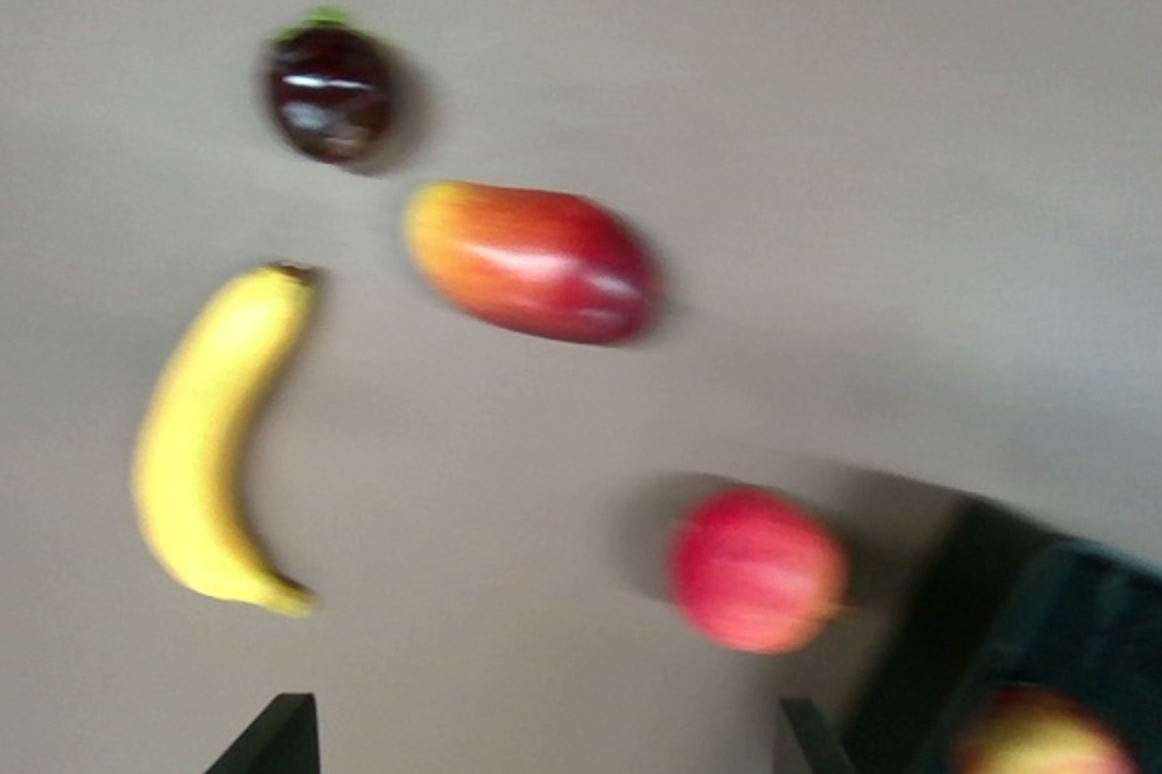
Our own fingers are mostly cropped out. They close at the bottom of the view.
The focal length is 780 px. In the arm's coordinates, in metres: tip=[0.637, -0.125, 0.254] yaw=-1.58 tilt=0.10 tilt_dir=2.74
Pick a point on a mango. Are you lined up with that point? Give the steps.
Mango: at (533, 261)
Spot straight below the gripper: (593, 473)
Gap right in the picture ≈ -0.022 m
Gap up in the picture ≈ 0.109 m
Picture right, in the arm's axes = (cos(yaw), sin(yaw)) = (cos(-1.58), sin(-1.58)) = (-0.009, -1.000)
Picture up, in the arm's axes = (-sin(yaw), cos(yaw)) = (1.000, -0.009)
Move = gap right × picture right + gap up × picture up = -0.022 × (-0.009, -1.000) + 0.109 × (1.000, -0.009) = (0.109, 0.021) m
Target = tip + move = (0.637, -0.125) + (0.109, 0.021) = (0.746, -0.104) m
Distance to move = √(0.109² + 0.021²) = 0.111 m
Lined up (within 0.02 m)? 0.111 ≥ 0.02, so no
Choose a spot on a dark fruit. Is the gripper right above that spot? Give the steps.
Dark fruit: at (333, 91)
Spot straight below the gripper: (593, 473)
Gap right in the picture ≈ -0.109 m
Gap up in the picture ≈ 0.184 m
Picture right, in the arm's axes = (cos(yaw), sin(yaw)) = (cos(-1.58), sin(-1.58)) = (-0.009, -1.000)
Picture up, in the arm's axes = (-sin(yaw), cos(yaw)) = (1.000, -0.009)
Move = gap right × picture right + gap up × picture up = -0.109 × (-0.009, -1.000) + 0.184 × (1.000, -0.009) = (0.185, 0.107) m
Target = tip + move = (0.637, -0.125) + (0.185, 0.107) = (0.822, -0.018) m
Distance to move = √(0.185² + 0.107²) = 0.214 m
Lined up (within 0.02 m)? 0.214 ≥ 0.02, so no
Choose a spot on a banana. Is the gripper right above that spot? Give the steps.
Banana: at (211, 447)
Spot straight below the gripper: (593, 473)
Gap right in the picture ≈ -0.194 m
Gap up in the picture ≈ 0.021 m
Picture right, in the arm's axes = (cos(yaw), sin(yaw)) = (cos(-1.58), sin(-1.58)) = (-0.009, -1.000)
Picture up, in the arm's axes = (-sin(yaw), cos(yaw)) = (1.000, -0.009)
Move = gap right × picture right + gap up × picture up = -0.194 × (-0.009, -1.000) + 0.021 × (1.000, -0.009) = (0.023, 0.194) m
Target = tip + move = (0.637, -0.125) + (0.023, 0.194) = (0.660, 0.069) m
Distance to move = √(0.023² + 0.194²) = 0.195 m
Lined up (within 0.02 m)? 0.195 ≥ 0.02, so no
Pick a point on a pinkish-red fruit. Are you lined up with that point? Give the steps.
Pinkish-red fruit: at (759, 571)
Spot straight below the gripper: (593, 473)
Gap right in the picture ≈ 0.077 m
Gap up in the picture ≈ -0.030 m
Picture right, in the arm's axes = (cos(yaw), sin(yaw)) = (cos(-1.58), sin(-1.58)) = (-0.009, -1.000)
Picture up, in the arm's axes = (-sin(yaw), cos(yaw)) = (1.000, -0.009)
Move = gap right × picture right + gap up × picture up = 0.077 × (-0.009, -1.000) + (-0.030) × (1.000, -0.009) = (-0.031, -0.077) m
Target = tip + move = (0.637, -0.125) + (-0.031, -0.077) = (0.606, -0.202) m
Distance to move = √((-0.031)² + (-0.077)²) = 0.083 m
Lined up (within 0.02 m)? 0.083 ≥ 0.02, so no
